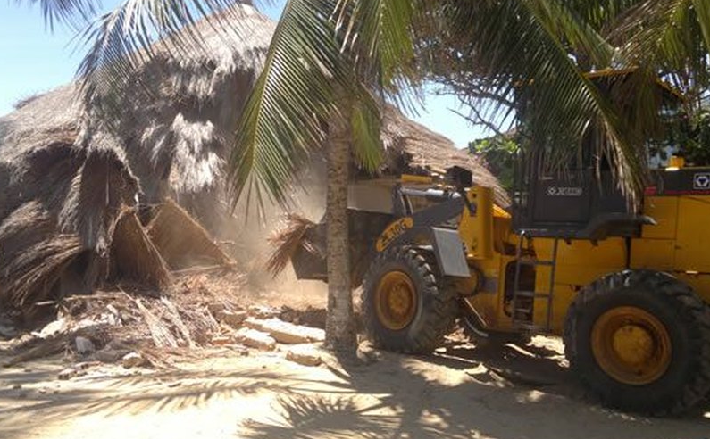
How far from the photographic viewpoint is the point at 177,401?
7.20 meters

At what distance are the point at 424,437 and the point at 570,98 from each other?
11.1ft

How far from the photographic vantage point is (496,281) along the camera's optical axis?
31.1ft

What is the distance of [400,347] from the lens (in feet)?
32.4

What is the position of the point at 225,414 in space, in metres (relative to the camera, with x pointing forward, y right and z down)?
(6.91, -1.13, 1.70)

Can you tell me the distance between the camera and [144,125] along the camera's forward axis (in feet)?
47.0

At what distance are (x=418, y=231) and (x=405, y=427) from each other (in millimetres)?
3982

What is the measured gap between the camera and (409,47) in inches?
266

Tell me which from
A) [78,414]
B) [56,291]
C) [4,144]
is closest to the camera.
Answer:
[78,414]

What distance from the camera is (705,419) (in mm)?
7390

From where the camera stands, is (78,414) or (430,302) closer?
(78,414)

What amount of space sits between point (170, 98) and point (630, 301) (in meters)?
9.91

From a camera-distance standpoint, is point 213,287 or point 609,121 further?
point 213,287

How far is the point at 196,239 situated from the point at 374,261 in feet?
13.6

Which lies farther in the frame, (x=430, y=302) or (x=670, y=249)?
(x=430, y=302)

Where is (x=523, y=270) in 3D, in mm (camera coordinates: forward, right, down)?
(9186, 1957, 595)

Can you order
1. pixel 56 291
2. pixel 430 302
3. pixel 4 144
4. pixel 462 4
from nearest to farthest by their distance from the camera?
1. pixel 462 4
2. pixel 430 302
3. pixel 56 291
4. pixel 4 144

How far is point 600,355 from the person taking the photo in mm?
7621

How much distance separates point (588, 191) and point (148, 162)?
324 inches

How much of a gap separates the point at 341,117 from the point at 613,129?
2867 mm

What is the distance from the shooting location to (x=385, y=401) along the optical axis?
783cm

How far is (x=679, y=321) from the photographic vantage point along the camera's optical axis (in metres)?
7.07

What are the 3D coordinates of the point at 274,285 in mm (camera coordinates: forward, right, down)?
(13974, -1418, 1174)
